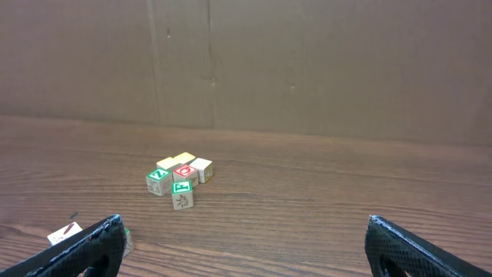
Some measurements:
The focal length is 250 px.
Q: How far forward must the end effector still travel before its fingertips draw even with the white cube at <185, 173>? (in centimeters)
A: 27.6 cm
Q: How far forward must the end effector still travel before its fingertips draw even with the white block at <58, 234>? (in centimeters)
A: 14.4 cm
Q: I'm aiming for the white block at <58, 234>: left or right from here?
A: Left
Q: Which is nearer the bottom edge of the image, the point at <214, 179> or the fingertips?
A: The fingertips
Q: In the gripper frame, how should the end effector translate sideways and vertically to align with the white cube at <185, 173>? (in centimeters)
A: Left by 9.8 cm, then down by 15.3 cm
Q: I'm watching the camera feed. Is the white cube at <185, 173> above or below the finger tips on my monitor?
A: Above
